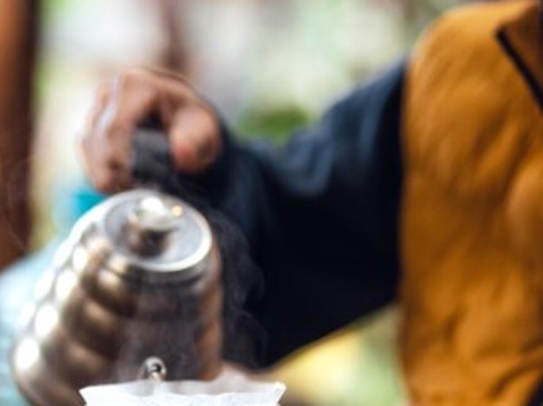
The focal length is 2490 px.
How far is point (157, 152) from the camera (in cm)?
166.6
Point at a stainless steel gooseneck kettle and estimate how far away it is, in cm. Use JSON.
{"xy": [122, 299], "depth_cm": 154.8}
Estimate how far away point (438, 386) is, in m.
1.839
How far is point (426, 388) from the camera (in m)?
1.854
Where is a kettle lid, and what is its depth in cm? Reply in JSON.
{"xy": [152, 233], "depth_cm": 154.6}
